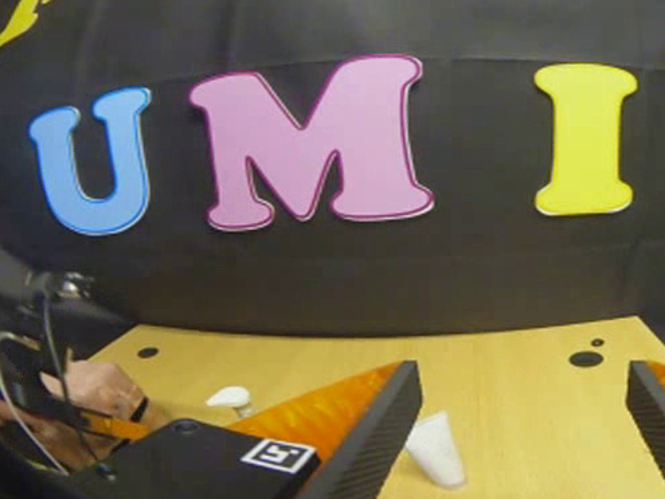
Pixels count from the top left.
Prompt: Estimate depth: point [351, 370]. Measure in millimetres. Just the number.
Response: 686

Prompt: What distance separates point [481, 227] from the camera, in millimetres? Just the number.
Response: 603

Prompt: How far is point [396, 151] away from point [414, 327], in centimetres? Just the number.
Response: 34.8

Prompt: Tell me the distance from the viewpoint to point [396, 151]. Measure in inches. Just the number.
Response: 23.0

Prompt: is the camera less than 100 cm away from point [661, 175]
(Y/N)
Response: Y

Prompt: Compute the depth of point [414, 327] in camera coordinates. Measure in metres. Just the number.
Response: 0.709

